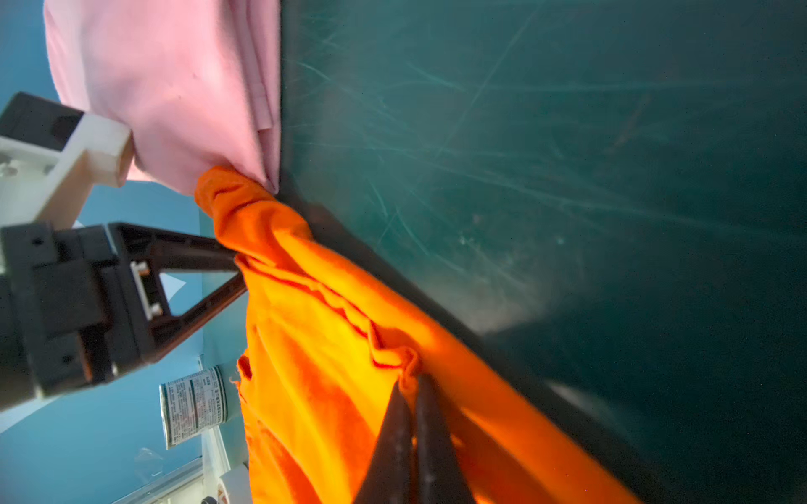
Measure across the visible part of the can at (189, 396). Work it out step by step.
Actual size: about 7.0 cm
Endpoints: (183, 378), (201, 431)
Apparent size = sqrt((201 - 183)^2 + (431 - 378)^2) = 56 px
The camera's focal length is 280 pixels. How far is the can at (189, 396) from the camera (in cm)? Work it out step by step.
Depth = focal length * actual size / apparent size = 280 * 7.0 / 56 = 35.0 cm
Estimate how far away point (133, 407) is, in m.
0.52
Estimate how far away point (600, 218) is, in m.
0.06
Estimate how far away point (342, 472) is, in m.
0.11
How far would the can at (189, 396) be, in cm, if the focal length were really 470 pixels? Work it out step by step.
Depth = focal length * actual size / apparent size = 470 * 7.0 / 56 = 58.8 cm
